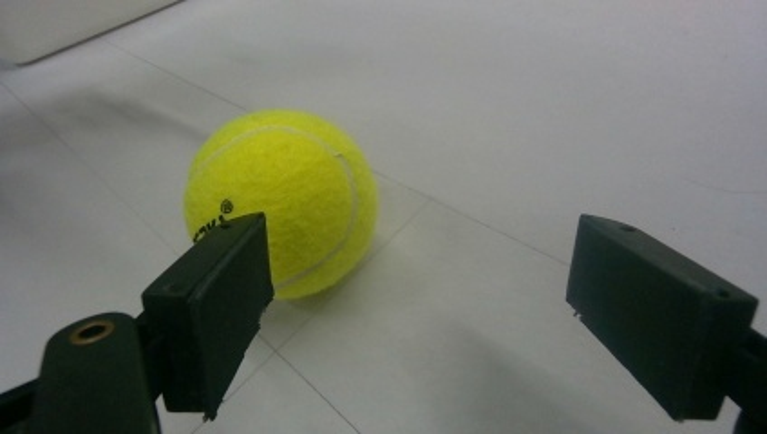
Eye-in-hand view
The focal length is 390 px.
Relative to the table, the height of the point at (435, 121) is 0 centimetres.
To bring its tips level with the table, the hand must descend 4 centimetres.
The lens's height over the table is 13 centimetres.
